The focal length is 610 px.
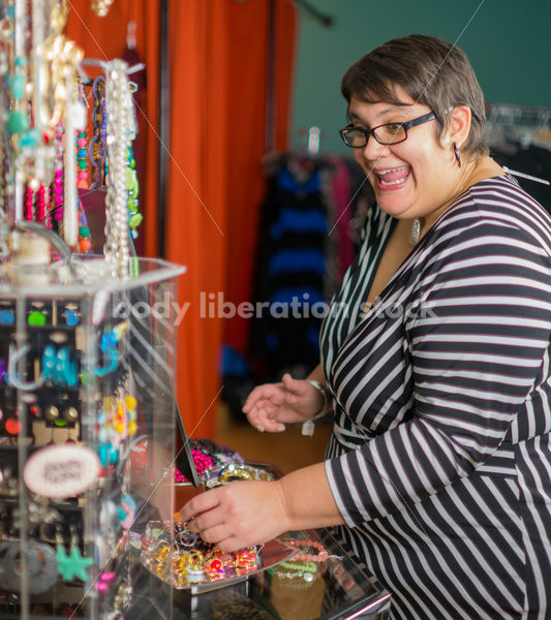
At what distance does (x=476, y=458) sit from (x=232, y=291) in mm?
2736

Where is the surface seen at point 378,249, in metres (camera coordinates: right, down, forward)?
(0.20, -0.12, 1.21)

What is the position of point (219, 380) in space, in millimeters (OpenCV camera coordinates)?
(-288, 366, 3150)

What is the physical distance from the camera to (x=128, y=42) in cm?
167

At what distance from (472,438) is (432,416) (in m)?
0.06

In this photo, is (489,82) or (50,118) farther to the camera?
(489,82)

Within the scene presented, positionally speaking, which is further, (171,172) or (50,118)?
(171,172)

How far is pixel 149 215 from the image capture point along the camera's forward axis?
83.3 inches

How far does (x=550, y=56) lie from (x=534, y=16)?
0.61 ft

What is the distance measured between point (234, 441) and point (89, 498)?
2.66 m

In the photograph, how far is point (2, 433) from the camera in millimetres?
645

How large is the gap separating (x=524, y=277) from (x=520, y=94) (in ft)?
7.93

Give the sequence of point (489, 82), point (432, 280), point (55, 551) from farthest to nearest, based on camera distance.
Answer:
point (489, 82) → point (432, 280) → point (55, 551)

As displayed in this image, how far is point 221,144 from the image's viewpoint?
2617 millimetres

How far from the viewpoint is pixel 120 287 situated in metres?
0.61

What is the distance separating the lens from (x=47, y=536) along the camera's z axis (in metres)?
0.64

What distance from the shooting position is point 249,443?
10.6ft

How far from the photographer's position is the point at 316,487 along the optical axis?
0.84m

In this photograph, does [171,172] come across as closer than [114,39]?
No

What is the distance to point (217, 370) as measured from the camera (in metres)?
2.87

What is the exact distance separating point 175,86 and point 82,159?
140 centimetres

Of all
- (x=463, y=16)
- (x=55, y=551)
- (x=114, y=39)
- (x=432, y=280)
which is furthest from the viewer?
(x=463, y=16)

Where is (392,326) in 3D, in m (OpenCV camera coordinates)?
(0.18, 0.02, 0.92)
